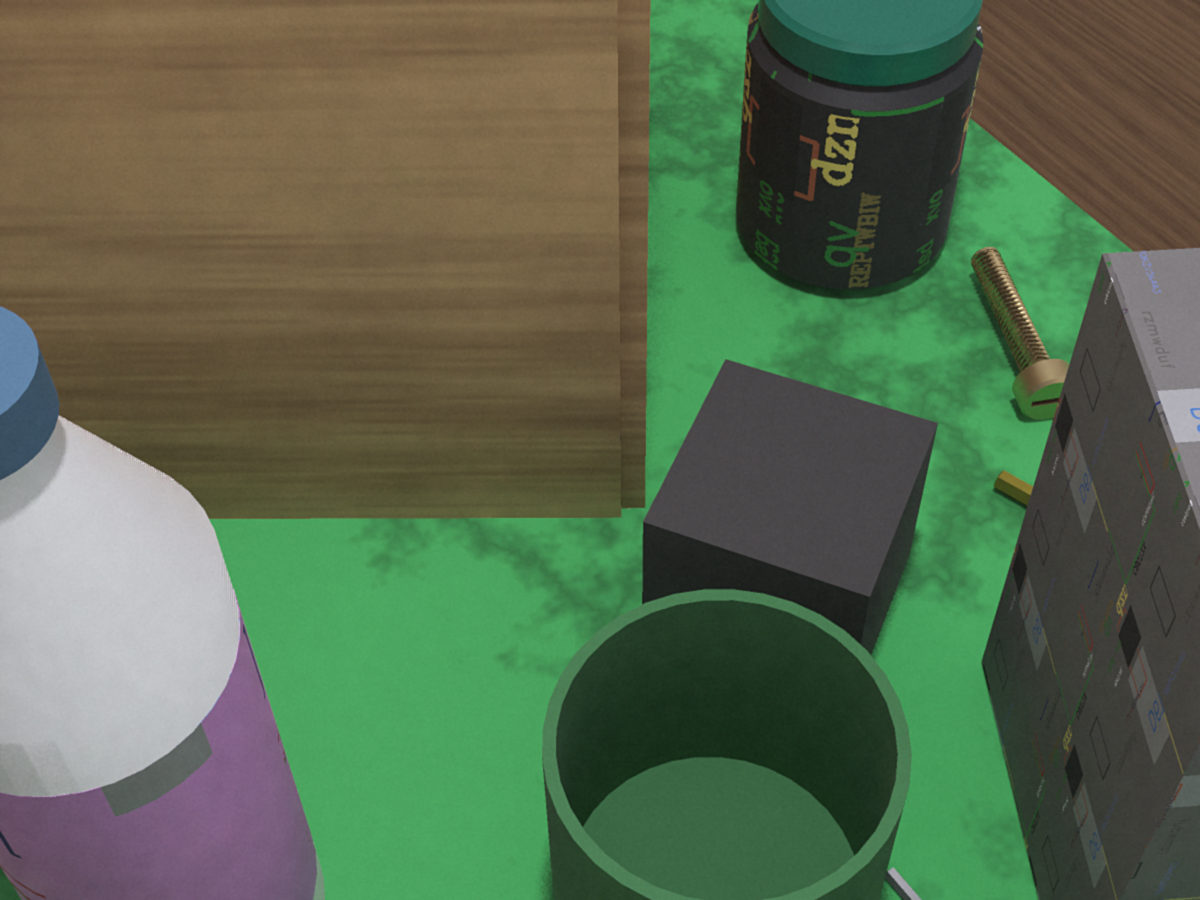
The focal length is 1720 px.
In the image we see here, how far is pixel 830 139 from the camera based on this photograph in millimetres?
512

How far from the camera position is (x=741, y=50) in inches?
25.43

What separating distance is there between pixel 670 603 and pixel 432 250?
0.348 ft

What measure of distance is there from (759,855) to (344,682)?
0.406ft

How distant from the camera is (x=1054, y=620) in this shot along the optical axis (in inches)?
15.85

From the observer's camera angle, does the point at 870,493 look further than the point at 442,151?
Yes

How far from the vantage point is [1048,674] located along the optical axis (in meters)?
0.410

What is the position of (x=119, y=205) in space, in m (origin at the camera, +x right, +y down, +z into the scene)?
(-0.115, -0.059, 0.413)

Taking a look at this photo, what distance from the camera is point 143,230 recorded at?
1.376 ft

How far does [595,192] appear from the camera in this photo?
409mm

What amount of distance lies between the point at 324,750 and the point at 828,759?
13.5 centimetres

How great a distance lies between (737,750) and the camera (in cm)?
45.0

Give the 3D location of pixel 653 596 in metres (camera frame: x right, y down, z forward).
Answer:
(0.014, 0.039, 0.458)

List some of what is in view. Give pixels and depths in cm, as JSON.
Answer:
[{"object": "bolt", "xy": [1020, 338], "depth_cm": 53.5}]

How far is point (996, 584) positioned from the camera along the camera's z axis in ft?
1.615

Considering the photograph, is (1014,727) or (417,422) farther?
(417,422)

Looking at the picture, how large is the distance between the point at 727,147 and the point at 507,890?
0.289 meters
